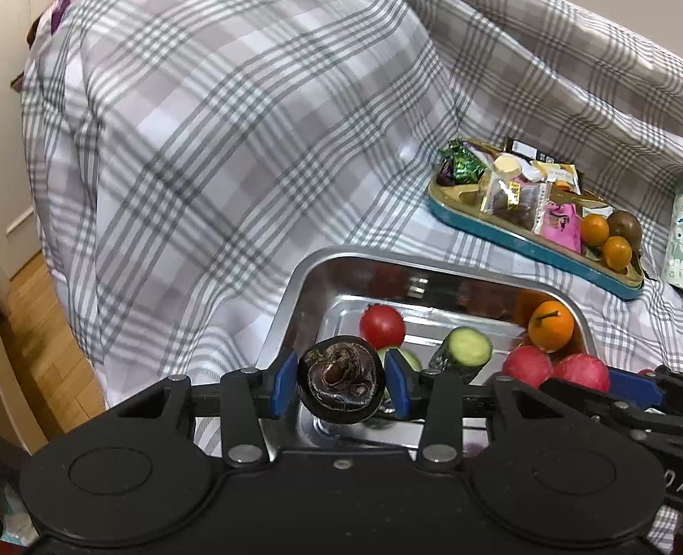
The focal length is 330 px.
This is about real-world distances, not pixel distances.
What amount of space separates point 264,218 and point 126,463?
0.820 ft

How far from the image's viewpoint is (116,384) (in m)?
0.204

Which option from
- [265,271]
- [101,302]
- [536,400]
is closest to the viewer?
[536,400]

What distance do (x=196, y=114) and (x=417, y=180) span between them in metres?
0.275

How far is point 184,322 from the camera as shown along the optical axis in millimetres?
254

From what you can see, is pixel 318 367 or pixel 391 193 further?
pixel 391 193

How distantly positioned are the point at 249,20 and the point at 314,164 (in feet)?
0.515

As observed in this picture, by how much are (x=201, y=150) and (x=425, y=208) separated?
0.830ft

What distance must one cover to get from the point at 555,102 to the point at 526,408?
1.550 ft

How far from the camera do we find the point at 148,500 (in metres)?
0.041

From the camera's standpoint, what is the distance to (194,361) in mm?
200

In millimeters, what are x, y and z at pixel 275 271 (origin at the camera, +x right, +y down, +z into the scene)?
(-60, -5, 298)

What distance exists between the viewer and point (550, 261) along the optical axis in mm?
311

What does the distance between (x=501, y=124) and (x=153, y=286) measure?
50.8 centimetres

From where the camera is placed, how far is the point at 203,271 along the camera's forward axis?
26.2 centimetres

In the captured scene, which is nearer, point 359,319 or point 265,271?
point 359,319

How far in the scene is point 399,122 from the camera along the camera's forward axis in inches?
14.36

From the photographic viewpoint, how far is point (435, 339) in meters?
0.250

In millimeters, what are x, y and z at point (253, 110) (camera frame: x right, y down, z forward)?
(-70, -132, 230)

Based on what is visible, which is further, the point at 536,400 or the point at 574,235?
the point at 574,235

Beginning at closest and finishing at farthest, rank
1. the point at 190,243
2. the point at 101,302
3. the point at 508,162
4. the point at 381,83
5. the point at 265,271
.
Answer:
the point at 101,302
the point at 190,243
the point at 265,271
the point at 381,83
the point at 508,162

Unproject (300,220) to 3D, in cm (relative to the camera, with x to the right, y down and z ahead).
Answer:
(-3.8, -5.3, 30.1)

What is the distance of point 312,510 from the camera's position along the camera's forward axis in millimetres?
45
